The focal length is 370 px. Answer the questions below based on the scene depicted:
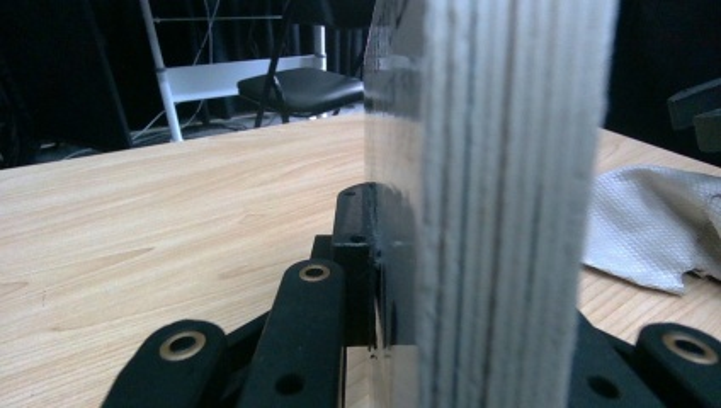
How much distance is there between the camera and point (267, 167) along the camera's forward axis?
378mm

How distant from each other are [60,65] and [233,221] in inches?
60.13

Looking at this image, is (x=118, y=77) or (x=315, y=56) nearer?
(x=118, y=77)

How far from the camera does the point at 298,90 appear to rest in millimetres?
1197

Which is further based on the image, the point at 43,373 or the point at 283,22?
the point at 283,22

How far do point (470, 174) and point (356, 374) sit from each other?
175 mm

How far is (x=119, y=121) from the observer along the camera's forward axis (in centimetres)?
139.9

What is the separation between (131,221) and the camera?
29.2 centimetres

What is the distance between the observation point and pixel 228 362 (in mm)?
61

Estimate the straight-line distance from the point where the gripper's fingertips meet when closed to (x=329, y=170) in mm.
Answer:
271

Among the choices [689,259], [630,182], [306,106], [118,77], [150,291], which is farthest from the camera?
[118,77]

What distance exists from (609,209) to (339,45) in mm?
2129

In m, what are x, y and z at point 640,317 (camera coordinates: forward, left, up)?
(0.225, -0.172, -0.069)

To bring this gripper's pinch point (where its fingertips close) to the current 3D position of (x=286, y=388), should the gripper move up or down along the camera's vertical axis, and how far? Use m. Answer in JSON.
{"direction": "down", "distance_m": 0.019}

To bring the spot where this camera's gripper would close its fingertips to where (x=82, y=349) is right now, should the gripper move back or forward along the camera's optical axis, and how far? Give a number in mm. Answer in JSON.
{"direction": "forward", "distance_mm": 81}

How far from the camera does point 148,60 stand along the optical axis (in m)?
1.554

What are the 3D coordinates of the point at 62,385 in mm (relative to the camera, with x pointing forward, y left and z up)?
(178, 145, -88)

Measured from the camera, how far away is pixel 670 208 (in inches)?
10.70

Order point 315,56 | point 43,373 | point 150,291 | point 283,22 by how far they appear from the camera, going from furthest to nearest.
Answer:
point 315,56 → point 283,22 → point 150,291 → point 43,373

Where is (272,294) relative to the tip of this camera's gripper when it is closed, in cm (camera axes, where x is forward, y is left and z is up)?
(11.9, 6.5, -4.9)

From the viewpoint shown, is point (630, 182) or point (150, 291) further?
point (630, 182)

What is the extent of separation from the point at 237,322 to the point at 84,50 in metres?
1.495

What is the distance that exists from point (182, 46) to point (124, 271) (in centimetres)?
177.1

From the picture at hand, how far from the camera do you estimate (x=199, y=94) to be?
1717 mm

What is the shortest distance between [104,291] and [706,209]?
39.8 centimetres

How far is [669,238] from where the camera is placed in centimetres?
26.2

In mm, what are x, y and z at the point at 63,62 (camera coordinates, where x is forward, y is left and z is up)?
(1320, 1069, 515)
